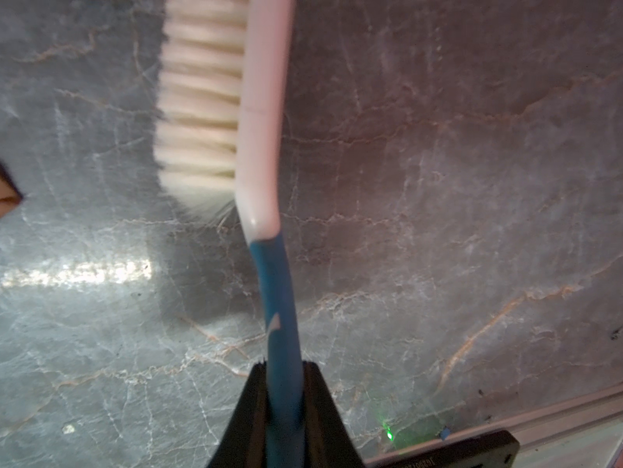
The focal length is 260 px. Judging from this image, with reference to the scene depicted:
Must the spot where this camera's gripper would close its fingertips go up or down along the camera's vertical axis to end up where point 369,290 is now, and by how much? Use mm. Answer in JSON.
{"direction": "up", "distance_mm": 22}

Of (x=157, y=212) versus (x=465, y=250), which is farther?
(x=465, y=250)

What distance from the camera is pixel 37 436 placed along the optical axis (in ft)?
0.333

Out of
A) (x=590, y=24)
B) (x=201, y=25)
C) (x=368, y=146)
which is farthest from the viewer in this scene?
(x=590, y=24)

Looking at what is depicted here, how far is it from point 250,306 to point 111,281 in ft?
0.188

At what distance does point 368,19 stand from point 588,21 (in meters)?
0.114

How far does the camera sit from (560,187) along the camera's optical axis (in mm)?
167

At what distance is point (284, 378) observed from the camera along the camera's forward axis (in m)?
0.068

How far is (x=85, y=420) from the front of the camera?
10.7 cm

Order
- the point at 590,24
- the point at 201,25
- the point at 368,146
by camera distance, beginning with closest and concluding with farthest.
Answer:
the point at 201,25 → the point at 368,146 → the point at 590,24

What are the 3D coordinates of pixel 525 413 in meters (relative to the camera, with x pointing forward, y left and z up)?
(0.241, -0.176, -0.139)

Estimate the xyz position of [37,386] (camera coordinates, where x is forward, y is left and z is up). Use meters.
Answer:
(0.096, 0.112, -0.058)

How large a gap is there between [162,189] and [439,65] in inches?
4.82

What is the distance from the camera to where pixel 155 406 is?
0.118m

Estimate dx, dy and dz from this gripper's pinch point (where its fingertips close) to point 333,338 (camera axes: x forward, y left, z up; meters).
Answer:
(0.049, -0.017, -0.002)

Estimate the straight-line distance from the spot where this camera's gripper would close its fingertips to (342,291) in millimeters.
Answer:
51

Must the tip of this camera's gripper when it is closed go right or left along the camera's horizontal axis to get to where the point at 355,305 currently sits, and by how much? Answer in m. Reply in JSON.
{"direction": "right", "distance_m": 0.028}

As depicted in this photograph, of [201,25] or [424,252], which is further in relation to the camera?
[424,252]

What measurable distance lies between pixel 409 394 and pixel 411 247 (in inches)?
3.94

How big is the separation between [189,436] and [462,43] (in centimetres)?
21.4

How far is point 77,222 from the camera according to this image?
0.084 meters

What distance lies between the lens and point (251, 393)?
65 millimetres

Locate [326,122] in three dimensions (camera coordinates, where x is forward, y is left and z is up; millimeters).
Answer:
(106, -6, 42)

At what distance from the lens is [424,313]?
0.530 feet

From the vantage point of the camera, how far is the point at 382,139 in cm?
11.7

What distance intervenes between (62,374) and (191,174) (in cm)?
9.5

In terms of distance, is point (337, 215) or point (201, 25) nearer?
point (201, 25)
